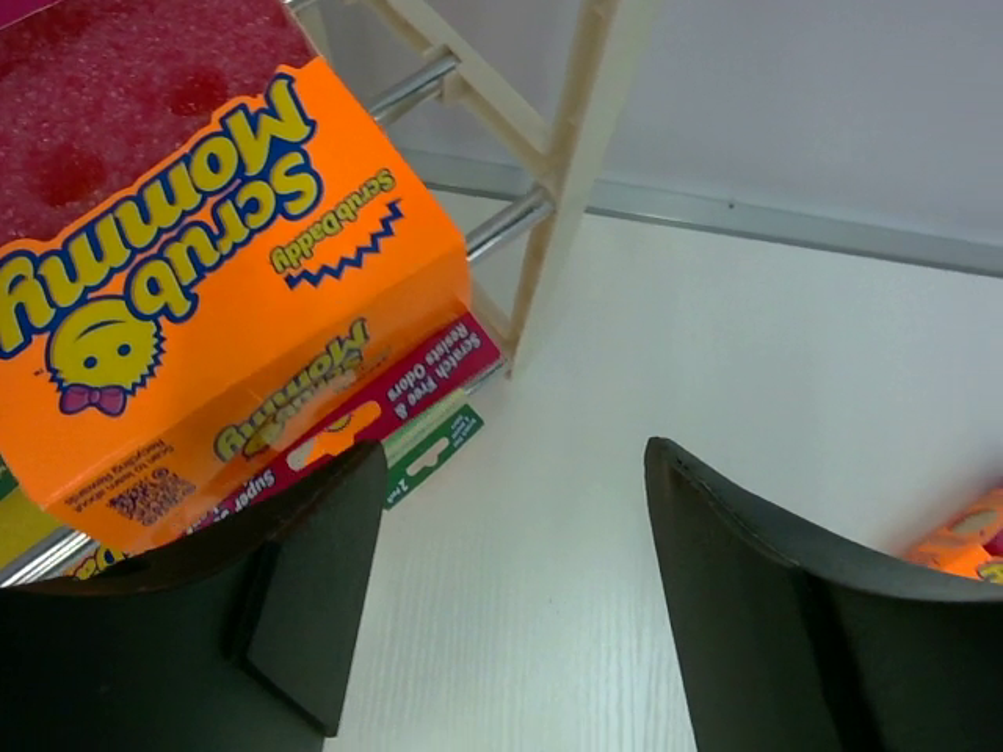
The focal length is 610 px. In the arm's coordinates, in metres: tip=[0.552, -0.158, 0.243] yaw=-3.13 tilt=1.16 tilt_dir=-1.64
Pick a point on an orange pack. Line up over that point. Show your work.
Orange pack: pixel (207, 312)
Where the gripper would land: (451, 514)
Offset right in the picture ≈ -0.069 m
Offset up in the picture ≈ 0.026 m
Picture right, in the arm's axes = (cos(yaw), sin(yaw)) = (cos(-3.13), sin(-3.13)) = (-1.000, -0.012)
Picture up, in the arm's axes = (-sin(yaw), cos(yaw)) = (0.012, -1.000)
Move = offset right · picture right + offset up · picture up = -0.069 · (-1.000, -0.012) + 0.026 · (0.012, -1.000) = (0.069, -0.025) m
Target = tip + move = (0.552, -0.158) + (0.069, -0.025) = (0.621, -0.183) m
Distance to move = √(0.069² + (-0.025)²) = 0.073 m
Lined up to begin with (within 0.02 m)? 0.073 ≥ 0.02, so no
